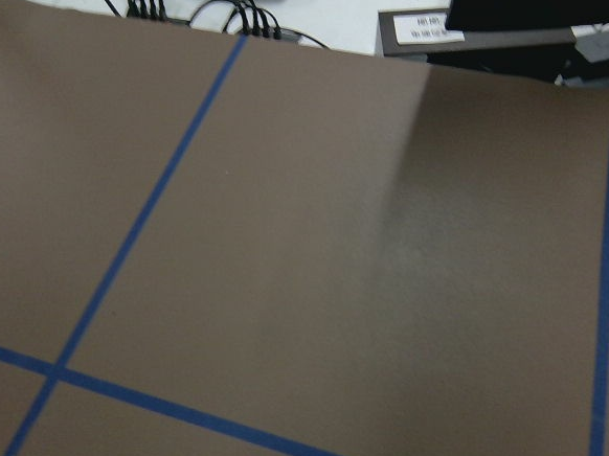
Please verify whether the lens is less than 1.2 m from the spot at pixel (373, 63). Write 1 for yes and 0 for no.
Answer: 1
camera distance: the spot at pixel (271, 298) less than the spot at pixel (18, 129)? Write 1 for yes and 0 for no.
Answer: 1
The spot at pixel (42, 225) nearer to the lens than the spot at pixel (307, 19)? Write 1 for yes and 0 for no.
Answer: 1
I want to know how far the spot at pixel (253, 223) is from the camera. Use meters.
Answer: 0.443 m.
How much distance separates the camera from the spot at pixel (553, 278)? Use meters.
Answer: 0.398 m.
